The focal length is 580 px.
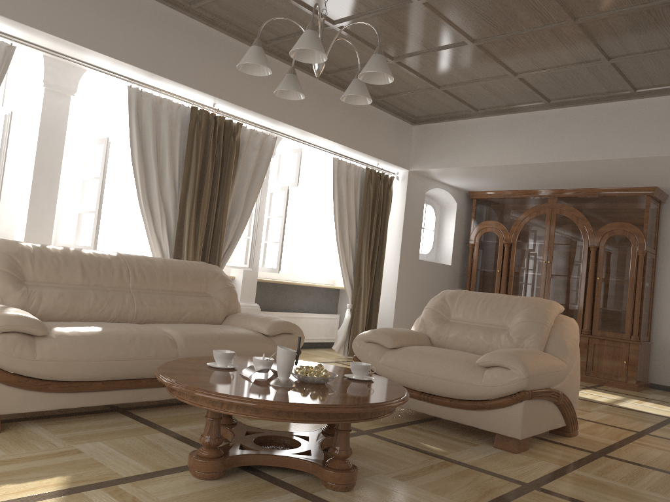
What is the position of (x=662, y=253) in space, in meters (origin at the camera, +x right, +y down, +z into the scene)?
(3.92, 0.03, 6.94)

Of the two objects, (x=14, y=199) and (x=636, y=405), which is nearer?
(x=14, y=199)

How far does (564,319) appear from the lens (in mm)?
3992

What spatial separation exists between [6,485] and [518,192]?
675 cm

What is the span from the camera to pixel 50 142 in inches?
175

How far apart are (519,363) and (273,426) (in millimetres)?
1447

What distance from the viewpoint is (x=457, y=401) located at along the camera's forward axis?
3.54 m

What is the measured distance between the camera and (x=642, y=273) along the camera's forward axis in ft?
21.5

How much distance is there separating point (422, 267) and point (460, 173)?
1280mm

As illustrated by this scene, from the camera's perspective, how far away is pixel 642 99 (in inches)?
213

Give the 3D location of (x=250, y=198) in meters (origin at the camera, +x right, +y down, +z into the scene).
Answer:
(-0.80, -0.50, 5.47)

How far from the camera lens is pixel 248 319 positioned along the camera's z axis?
13.4 ft

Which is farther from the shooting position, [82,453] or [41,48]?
[41,48]

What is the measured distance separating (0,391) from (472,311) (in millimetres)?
2974

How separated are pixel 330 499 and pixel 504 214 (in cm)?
607

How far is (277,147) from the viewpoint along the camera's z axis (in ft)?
21.6

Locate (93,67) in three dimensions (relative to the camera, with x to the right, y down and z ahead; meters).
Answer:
(-1.78, -1.35, 4.28)

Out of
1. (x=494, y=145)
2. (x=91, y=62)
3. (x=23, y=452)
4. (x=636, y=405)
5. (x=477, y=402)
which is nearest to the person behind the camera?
(x=23, y=452)

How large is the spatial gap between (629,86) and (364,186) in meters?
2.80

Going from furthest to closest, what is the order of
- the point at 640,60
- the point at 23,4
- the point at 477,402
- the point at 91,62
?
1. the point at 640,60
2. the point at 91,62
3. the point at 23,4
4. the point at 477,402

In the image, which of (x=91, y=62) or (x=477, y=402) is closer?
(x=477, y=402)

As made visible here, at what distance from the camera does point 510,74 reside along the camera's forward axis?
5.22 metres

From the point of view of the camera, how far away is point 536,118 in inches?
239
